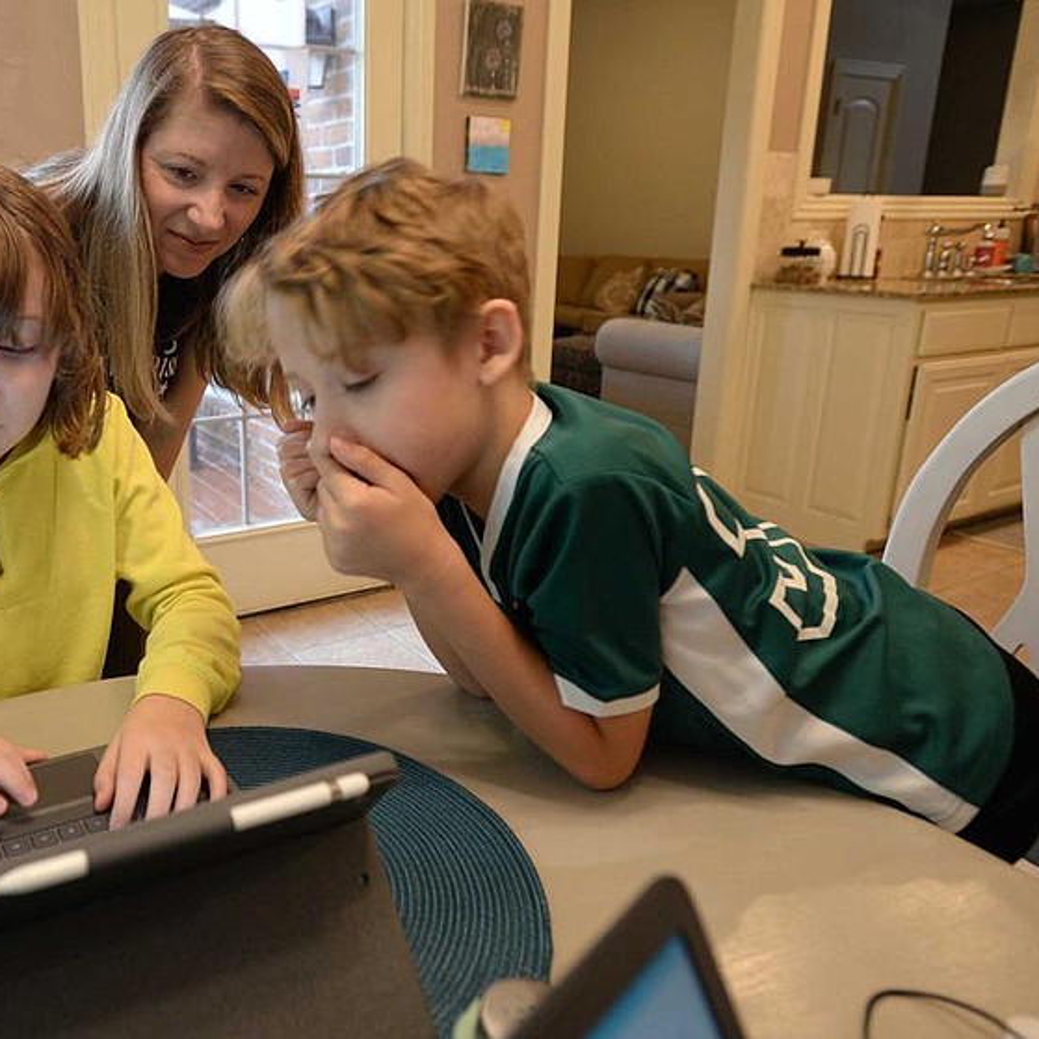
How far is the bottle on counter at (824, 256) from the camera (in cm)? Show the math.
Edge pixels: (811, 235), (831, 278)
Physical size ≈ 16.7 cm
Size in the image = √((831 − 811)² + (278 − 235)²) = 47 px
Focal length ≈ 1010 px
Distance from the camera = focal length × physical size ÷ size in the image = 1010 × 16.7 ÷ 47 = 358.9 cm
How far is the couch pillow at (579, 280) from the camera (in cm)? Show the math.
Edge pixels: (576, 256), (576, 305)
Physical size ≈ 30.5 cm
Size in the image = 305 − 256 = 49 px
Distance from the camera = focal length × physical size ÷ size in the image = 1010 × 30.5 ÷ 49 = 628.7 cm
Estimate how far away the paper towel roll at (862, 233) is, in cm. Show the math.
Edge pixels: (868, 196), (855, 278)
Physical size ≈ 29.8 cm
Size in the image = √((868 − 855)² + (278 − 196)²) = 83 px
Distance from the camera = focal length × physical size ÷ size in the image = 1010 × 29.8 ÷ 83 = 362.6 cm
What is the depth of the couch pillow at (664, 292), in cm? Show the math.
Edge pixels: (634, 304), (704, 304)
Physical size ≈ 37.6 cm
Size in the image = 704 − 634 = 70 px
Distance from the camera = focal length × physical size ÷ size in the image = 1010 × 37.6 ÷ 70 = 542.5 cm
